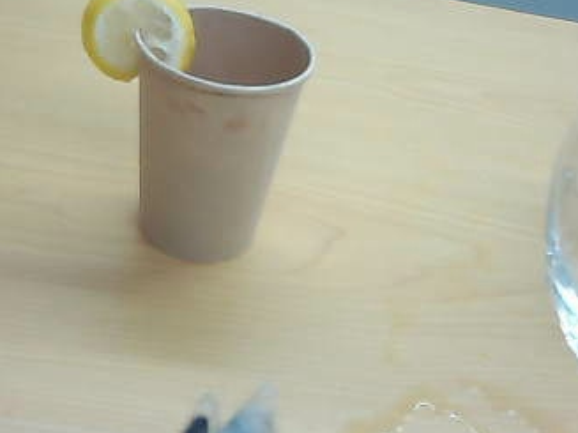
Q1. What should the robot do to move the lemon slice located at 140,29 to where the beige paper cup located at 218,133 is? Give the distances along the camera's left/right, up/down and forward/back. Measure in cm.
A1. right by 3.2 / down by 4.1 / back by 1.3

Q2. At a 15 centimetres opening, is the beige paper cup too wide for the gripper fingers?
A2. no

